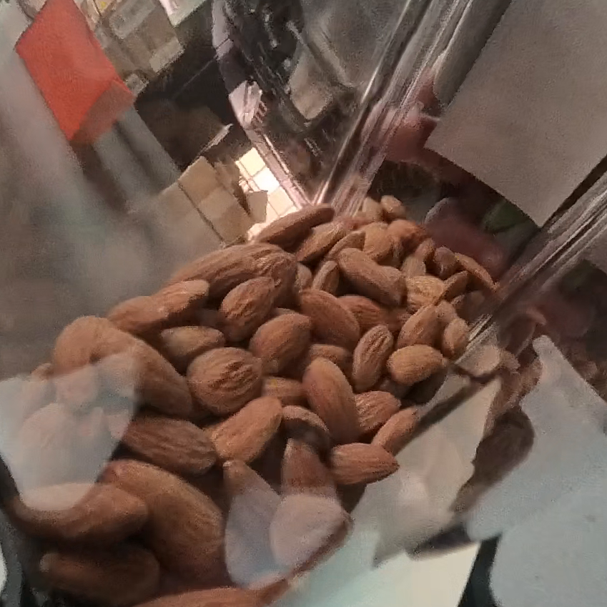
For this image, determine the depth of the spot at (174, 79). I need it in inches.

I'd estimate 2.7 in.

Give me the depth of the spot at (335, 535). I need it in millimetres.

80 mm from the camera.

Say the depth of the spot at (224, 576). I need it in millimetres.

Its depth is about 82 mm.

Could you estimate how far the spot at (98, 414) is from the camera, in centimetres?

I'd estimate 8.0 cm.

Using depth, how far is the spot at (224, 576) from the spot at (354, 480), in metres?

That's roughly 0.025 m.

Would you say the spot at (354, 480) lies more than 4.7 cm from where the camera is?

yes

